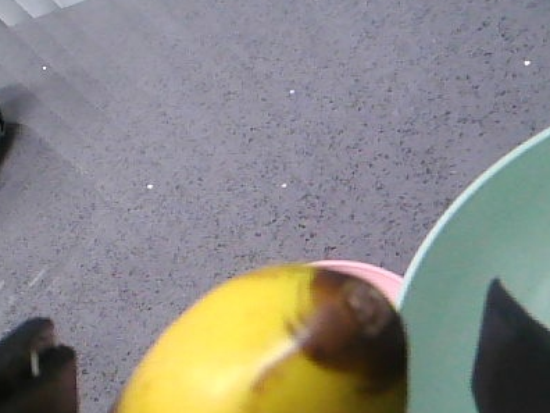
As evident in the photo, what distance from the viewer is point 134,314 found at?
1.614 feet

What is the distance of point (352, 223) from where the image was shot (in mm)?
425

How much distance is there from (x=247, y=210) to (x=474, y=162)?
0.541ft

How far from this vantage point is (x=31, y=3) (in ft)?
3.461

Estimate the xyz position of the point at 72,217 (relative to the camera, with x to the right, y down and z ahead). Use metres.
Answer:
(-0.186, 0.010, 0.627)

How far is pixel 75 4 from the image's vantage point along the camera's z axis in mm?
1010

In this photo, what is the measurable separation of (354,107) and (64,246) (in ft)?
0.953

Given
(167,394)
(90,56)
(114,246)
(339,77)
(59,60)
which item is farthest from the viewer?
(59,60)

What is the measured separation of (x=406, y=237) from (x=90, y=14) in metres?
0.704

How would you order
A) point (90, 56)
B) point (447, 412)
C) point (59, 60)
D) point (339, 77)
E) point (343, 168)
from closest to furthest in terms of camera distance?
point (447, 412) → point (343, 168) → point (339, 77) → point (90, 56) → point (59, 60)

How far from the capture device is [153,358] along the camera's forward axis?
0.329ft

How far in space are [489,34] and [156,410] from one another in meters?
0.420

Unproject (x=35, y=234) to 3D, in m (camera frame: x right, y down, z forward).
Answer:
(-0.229, 0.026, 0.650)

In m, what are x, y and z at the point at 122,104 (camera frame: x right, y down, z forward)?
(-0.160, -0.106, 0.711)

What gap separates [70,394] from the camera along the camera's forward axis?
114 millimetres

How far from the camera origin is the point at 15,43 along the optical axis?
106.3cm

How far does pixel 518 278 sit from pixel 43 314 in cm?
40.6

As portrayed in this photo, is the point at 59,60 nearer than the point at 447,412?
No

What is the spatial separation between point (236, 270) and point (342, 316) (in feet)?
1.234

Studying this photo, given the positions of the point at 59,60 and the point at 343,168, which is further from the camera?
the point at 59,60

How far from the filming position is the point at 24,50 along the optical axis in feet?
3.327

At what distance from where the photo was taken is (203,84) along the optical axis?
2.092 feet

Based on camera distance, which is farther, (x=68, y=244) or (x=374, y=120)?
(x=68, y=244)
